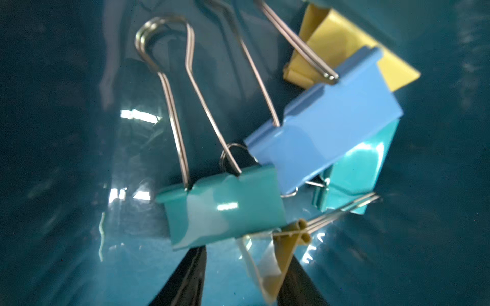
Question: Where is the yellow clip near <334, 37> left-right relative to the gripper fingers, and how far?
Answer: Right by 3.6 centimetres.

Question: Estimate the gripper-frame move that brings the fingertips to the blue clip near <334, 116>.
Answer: Right by 3.8 centimetres, up by 6.9 centimetres, forward by 0.6 centimetres.

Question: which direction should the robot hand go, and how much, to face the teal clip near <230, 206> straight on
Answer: Left by 0.4 centimetres, up by 3.3 centimetres.

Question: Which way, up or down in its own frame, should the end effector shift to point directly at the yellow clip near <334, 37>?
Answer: Up.

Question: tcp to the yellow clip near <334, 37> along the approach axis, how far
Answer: 1.4 centimetres.

